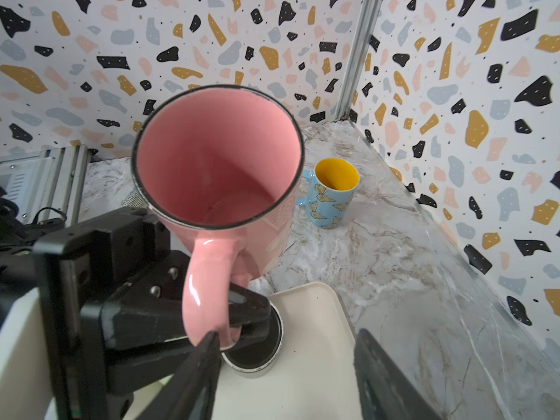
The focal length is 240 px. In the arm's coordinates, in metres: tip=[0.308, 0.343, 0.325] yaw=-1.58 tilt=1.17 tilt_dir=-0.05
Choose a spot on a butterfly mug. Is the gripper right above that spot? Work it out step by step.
Butterfly mug: at (334, 196)
Where the gripper would land: (263, 397)
Error right in the picture ≈ 0.107 m
Error up in the picture ≈ 0.259 m
Picture right, in the arm's axes = (cos(yaw), sin(yaw)) = (cos(-1.58), sin(-1.58)) = (-0.009, -1.000)
Picture up, in the arm's axes = (-sin(yaw), cos(yaw)) = (1.000, -0.009)
Move = error right × picture right + error up × picture up = 0.107 × (-0.009, -1.000) + 0.259 × (1.000, -0.009) = (0.258, -0.109) m
Goal = tip + move = (0.308, 0.343) + (0.258, -0.109) = (0.566, 0.234) m
Length of the move = √(0.258² + (-0.109)²) = 0.280 m
Lined up (within 0.02 m)? 0.280 ≥ 0.02, so no
